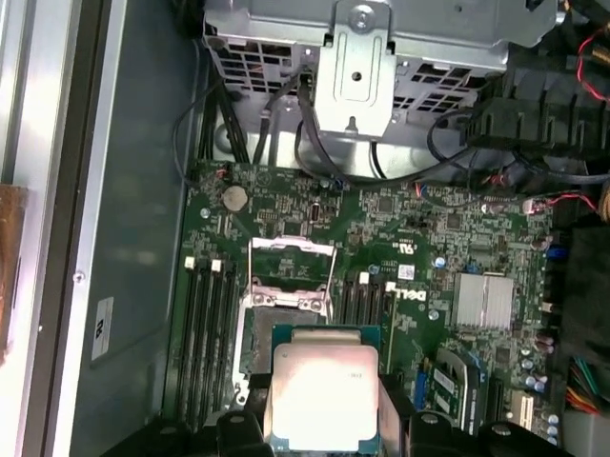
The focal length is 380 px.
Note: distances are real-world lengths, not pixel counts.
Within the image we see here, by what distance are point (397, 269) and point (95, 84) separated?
243mm

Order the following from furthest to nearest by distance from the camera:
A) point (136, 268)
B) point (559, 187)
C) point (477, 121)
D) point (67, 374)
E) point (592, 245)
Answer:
point (559, 187), point (592, 245), point (477, 121), point (136, 268), point (67, 374)

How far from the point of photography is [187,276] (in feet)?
0.996

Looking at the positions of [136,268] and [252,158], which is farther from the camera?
[252,158]

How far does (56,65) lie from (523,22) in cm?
36.4

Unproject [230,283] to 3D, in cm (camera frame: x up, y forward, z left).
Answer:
(-4.1, 30.4, 5.8)

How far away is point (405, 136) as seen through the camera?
1.074ft

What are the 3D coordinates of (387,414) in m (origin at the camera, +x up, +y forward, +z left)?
(-0.064, 0.133, -0.030)

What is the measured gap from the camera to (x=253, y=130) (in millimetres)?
328

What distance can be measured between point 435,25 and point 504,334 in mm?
243

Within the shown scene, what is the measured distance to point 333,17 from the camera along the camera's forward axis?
0.763ft

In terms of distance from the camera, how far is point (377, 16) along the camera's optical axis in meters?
0.233

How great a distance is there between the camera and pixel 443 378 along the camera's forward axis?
0.264 m

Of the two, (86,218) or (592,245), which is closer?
(86,218)

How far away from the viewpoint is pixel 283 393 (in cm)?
14.8

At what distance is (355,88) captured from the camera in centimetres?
23.1

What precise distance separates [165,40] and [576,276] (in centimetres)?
32.7
